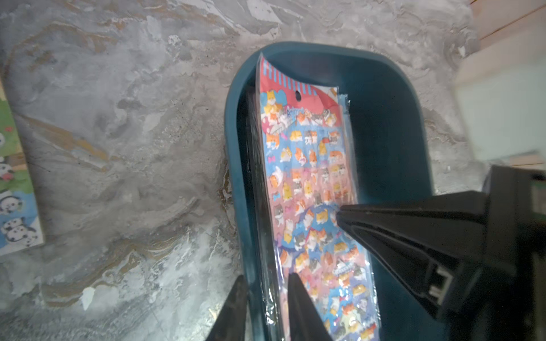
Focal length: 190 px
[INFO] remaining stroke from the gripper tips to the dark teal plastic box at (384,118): 10.3 cm.
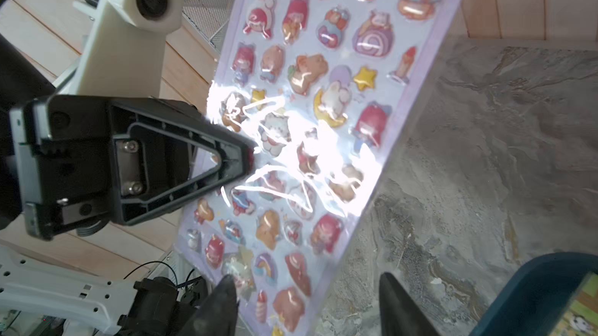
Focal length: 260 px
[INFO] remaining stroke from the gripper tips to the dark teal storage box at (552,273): 8.9 cm.
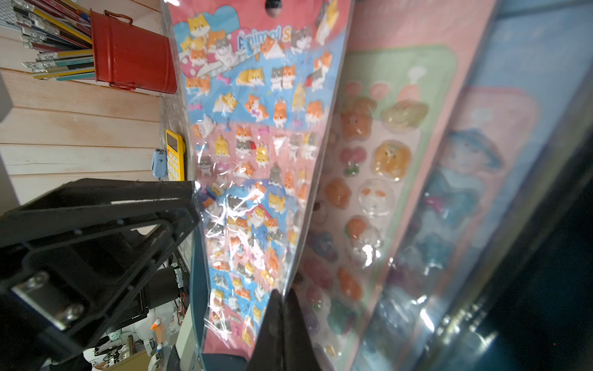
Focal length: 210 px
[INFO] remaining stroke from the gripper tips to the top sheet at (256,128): 4.7 cm.
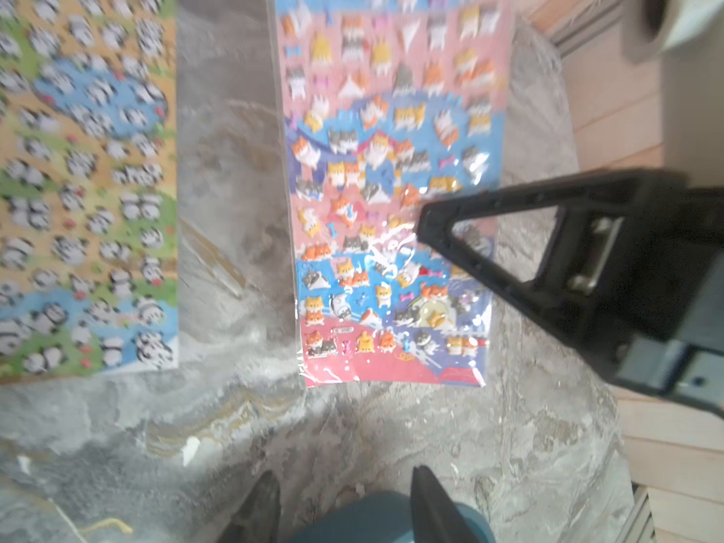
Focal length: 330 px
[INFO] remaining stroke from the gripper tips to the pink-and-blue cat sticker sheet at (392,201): 8.5 cm.
